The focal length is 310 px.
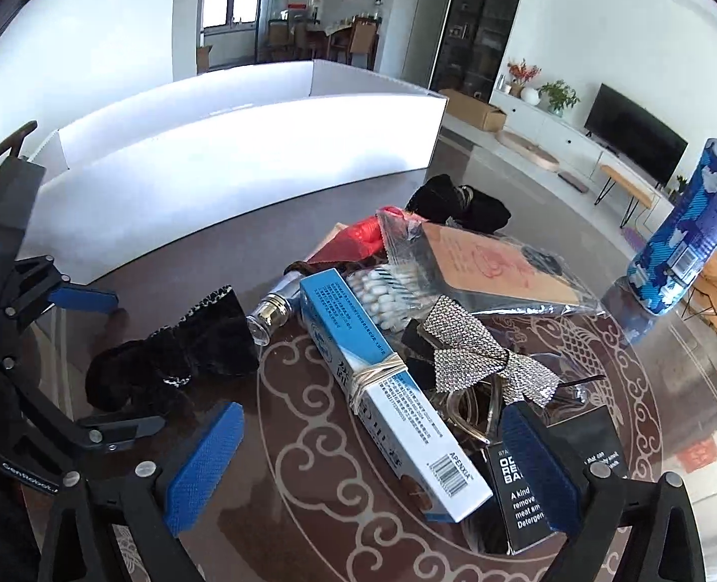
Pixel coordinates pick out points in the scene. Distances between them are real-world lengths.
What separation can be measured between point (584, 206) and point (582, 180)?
1.712 ft

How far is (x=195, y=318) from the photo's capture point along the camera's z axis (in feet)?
0.45

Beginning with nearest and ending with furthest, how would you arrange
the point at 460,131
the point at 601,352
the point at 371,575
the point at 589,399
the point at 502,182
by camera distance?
1. the point at 371,575
2. the point at 589,399
3. the point at 601,352
4. the point at 502,182
5. the point at 460,131

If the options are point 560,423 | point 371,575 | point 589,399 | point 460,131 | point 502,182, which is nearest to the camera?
point 371,575

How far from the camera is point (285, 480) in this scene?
12.5 cm

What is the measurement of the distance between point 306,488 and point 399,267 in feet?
0.44

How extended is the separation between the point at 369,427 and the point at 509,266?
15.5cm

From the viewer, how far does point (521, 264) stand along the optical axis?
0.712 feet

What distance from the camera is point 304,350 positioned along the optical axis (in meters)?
0.17

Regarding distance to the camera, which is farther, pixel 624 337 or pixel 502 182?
pixel 502 182

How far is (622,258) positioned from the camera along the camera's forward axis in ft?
1.04

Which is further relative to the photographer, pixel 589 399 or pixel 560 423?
pixel 589 399

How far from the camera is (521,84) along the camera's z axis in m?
2.14

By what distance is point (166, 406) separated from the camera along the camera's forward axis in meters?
0.13

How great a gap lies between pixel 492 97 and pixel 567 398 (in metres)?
3.15

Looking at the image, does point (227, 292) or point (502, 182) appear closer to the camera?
point (227, 292)

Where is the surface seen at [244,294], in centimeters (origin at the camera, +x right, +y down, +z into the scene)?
(-7.6, 0.1, 19.7)

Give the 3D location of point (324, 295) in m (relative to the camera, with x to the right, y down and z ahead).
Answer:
(-0.016, 0.002, 0.149)

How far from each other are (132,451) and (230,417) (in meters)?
0.09

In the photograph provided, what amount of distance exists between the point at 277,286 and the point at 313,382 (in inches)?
2.33

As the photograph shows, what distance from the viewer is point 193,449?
7.2 cm

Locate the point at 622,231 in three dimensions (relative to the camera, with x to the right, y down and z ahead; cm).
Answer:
(187.7, -47.7, 158.9)

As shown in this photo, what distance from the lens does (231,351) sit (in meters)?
0.14
